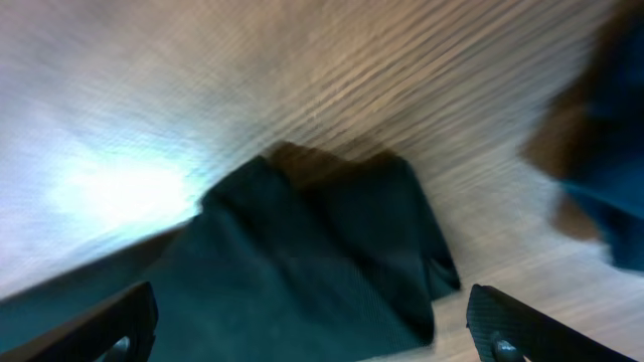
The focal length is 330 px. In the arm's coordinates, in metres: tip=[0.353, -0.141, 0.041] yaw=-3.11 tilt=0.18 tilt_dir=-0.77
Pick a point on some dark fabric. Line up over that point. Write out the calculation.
Dark fabric: at (605, 185)
Where the gripper would land: (334, 223)
Gap right in the image ≈ 0.093 m
Gap up in the image ≈ 0.027 m
Image right, in the arm's axes = (cos(yaw), sin(yaw)) = (cos(-3.11), sin(-3.11)) = (-1.000, -0.032)
Image up, in the arm's axes = (-sin(yaw), cos(yaw)) = (0.032, -1.000)
Move = gap right × image right + gap up × image up = 0.093 × (-1.000, -0.032) + 0.027 × (0.032, -1.000) = (-0.092, -0.030) m
Target = tip + move = (0.353, -0.141) + (-0.092, -0.030) = (0.261, -0.171) m
Distance to move = √((-0.092)² + (-0.030)²) = 0.097 m
Lined up to begin with (within 0.02 m)? 0.097 ≥ 0.02, so no
